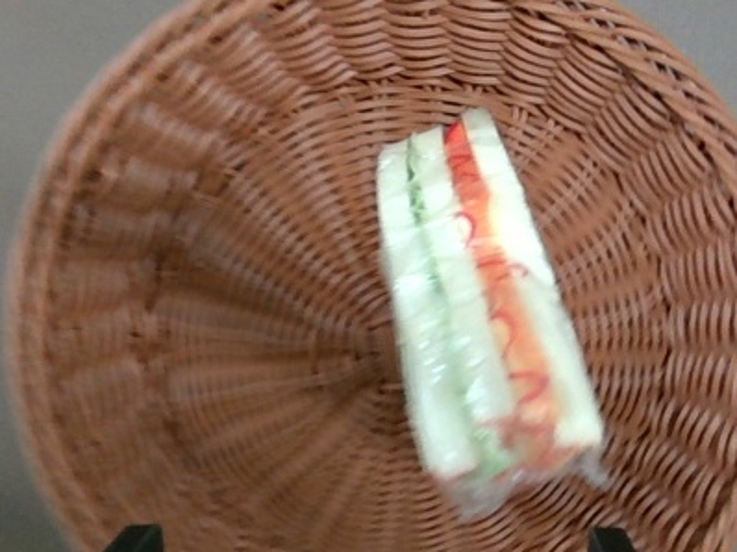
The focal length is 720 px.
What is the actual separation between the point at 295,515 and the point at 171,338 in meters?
0.095

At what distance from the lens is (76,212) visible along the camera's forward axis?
27.7 cm

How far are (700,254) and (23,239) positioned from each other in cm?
25.5

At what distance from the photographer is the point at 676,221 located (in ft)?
0.906

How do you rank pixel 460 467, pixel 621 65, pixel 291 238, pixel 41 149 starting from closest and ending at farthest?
pixel 460 467 < pixel 621 65 < pixel 291 238 < pixel 41 149

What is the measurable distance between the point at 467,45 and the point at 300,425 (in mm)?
171

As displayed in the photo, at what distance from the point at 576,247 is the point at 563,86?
66 millimetres

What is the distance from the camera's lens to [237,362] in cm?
31.4

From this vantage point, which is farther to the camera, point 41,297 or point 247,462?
point 247,462

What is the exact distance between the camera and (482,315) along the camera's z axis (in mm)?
209

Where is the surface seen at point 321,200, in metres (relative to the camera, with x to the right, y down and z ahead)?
(-0.019, -0.031, 0.302)

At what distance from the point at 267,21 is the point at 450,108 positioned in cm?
7.8

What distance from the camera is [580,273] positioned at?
0.294m

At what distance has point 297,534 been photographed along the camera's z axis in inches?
12.66

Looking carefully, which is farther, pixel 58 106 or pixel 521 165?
pixel 58 106

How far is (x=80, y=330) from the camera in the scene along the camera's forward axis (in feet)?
0.957

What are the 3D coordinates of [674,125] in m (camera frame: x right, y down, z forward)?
(0.111, -0.055, 0.253)

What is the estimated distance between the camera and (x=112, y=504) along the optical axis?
29.3cm

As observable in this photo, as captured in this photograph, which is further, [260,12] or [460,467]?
[260,12]

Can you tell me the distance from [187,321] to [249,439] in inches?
2.27

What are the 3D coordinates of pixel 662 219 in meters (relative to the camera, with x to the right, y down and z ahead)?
(0.119, -0.023, 0.283)

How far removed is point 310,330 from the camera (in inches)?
12.18

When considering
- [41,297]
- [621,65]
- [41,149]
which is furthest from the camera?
[41,149]
